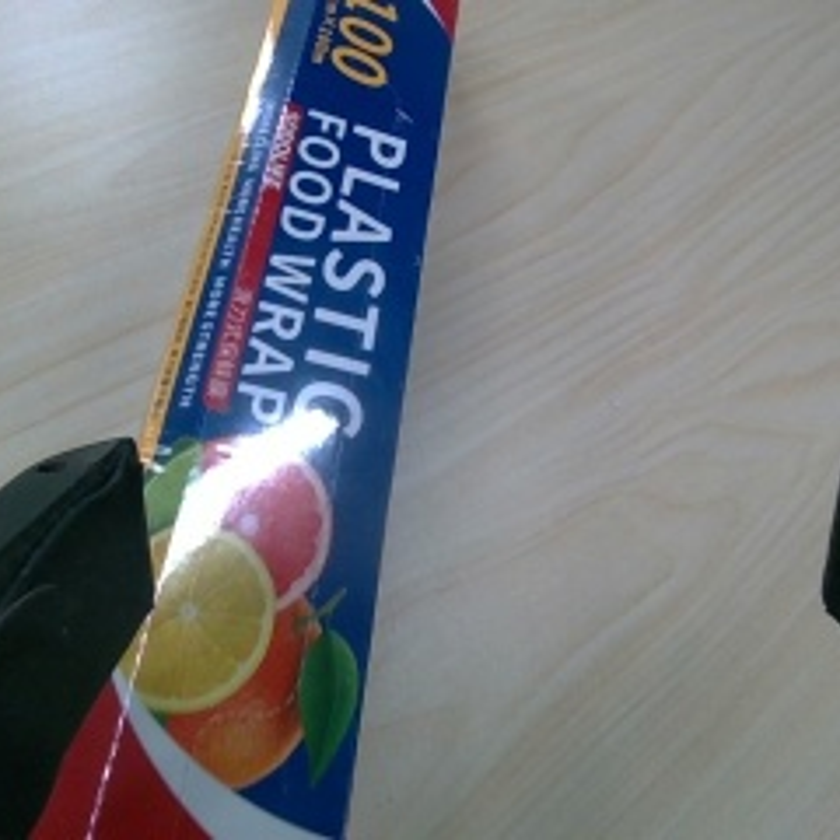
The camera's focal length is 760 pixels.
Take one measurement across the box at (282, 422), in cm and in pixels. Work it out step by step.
Physical size ≈ 4.8 cm
Endpoints: (153, 404), (396, 439)
Size in pixels = √((396 − 153)² + (439 − 404)²) = 246 px
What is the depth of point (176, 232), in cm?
22.7
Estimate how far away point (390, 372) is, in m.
0.16
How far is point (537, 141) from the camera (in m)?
0.27
